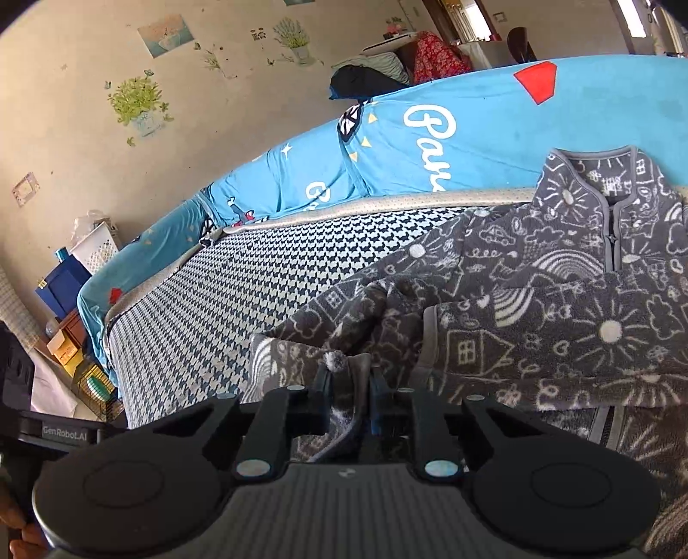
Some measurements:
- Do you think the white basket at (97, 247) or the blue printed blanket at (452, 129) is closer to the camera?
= blue printed blanket
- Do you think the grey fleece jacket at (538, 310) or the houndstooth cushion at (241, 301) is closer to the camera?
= grey fleece jacket
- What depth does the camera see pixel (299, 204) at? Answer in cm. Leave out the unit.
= 69.4
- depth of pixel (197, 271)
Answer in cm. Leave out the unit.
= 76.4
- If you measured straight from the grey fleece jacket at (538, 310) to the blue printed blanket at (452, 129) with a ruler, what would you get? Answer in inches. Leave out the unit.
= 12.0
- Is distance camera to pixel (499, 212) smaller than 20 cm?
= No
